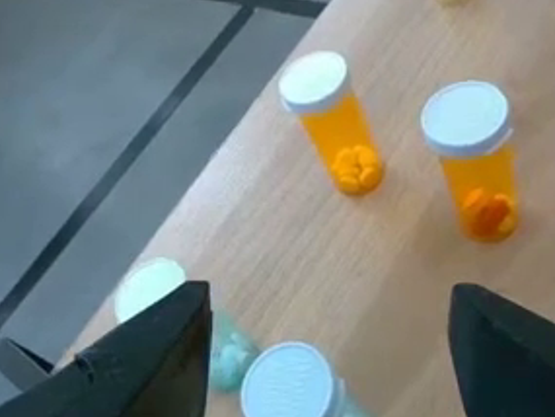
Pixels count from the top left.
[INFO] the surface at (201, 94) range from camera: 1934 mm
[INFO] Euclidean the surface at (291, 32)–the surface at (386, 34): 1669 mm
[INFO] viewer distance to the surface at (468, 51): 288 mm
